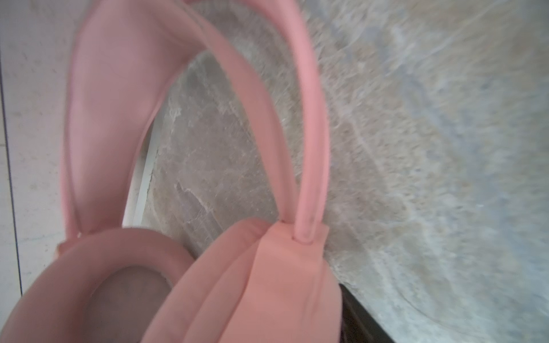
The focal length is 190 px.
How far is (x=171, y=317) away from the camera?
0.062 metres

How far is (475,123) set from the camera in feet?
0.242

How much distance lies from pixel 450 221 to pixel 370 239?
0.032m

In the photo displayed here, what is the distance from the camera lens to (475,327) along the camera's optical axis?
0.085 metres

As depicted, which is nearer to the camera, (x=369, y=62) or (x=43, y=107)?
(x=369, y=62)

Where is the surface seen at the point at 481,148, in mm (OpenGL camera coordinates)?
(84, 13, -74)

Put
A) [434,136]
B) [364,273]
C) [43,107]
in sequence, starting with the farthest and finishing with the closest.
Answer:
[43,107]
[364,273]
[434,136]

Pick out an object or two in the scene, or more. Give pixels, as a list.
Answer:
- pink headphones (267, 282)

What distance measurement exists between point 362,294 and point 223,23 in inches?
6.50

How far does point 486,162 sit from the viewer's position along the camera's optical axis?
0.244 feet

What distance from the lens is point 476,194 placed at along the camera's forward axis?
0.077 metres

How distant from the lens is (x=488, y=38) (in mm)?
69

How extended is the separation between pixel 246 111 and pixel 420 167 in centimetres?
9.3

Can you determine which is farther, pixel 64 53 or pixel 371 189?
pixel 64 53

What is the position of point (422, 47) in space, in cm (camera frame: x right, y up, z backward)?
(6.3, 5.1, -7.7)

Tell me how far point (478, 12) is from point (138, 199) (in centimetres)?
24.2

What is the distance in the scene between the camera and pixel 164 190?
0.167 meters

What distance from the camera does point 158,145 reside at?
0.160m
